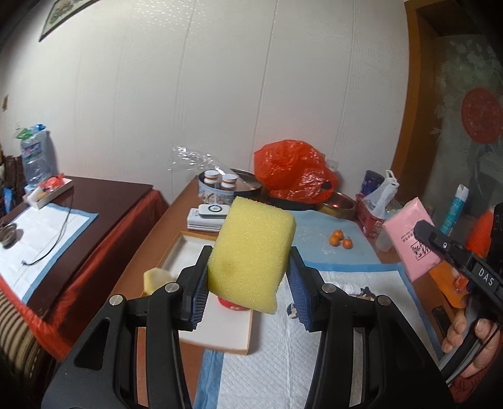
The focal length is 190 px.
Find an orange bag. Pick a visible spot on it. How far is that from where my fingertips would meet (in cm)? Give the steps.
Where the fingertips would meet: pixel (248, 256), depth ≈ 13.1 cm
Orange bag: pixel (294, 172), depth ≈ 68.2 cm
Ahead = object depth − fingertip depth = 68.2 − 13.1 = 55.1 cm
Right of the fingertips ≈ 16.4 cm
Down from the fingertips ≈ -15.5 cm
Straight-line distance = √(ahead² + right² + down²) = √(55.1² + 16.4² + (-15.5)²) = 59.5 cm
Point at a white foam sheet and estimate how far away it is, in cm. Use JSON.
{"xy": [287, 361], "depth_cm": 25.5}
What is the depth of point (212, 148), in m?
0.883
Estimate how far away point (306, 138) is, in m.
0.844
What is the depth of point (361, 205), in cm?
71.5
